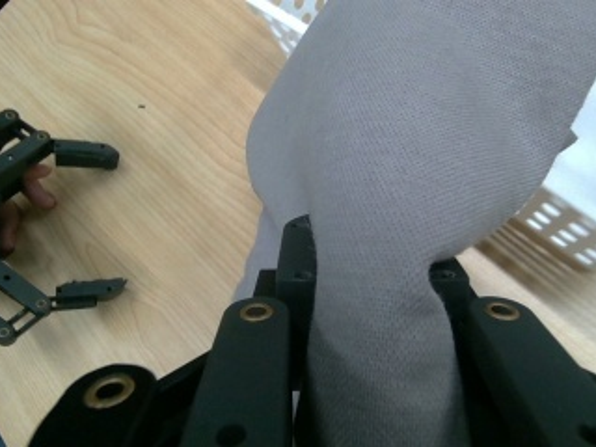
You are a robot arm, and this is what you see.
Query: how far away is the spot at pixel (379, 149) from the camera in this shot
Result: 83 mm
Query: I need the actual distance from the spot at pixel (498, 45) to the cloth at pixel (431, 140), not the on-screen one.
Result: 29 mm
Query: the depth at the cloth at pixel (431, 140)?
Result: 83 mm
Query: am i right that the spot at pixel (231, 51) is further from camera than the spot at pixel (578, 90)
Result: yes
Query: Say how far the spot at pixel (414, 330) is from the spot at pixel (231, 51).
Result: 291 mm
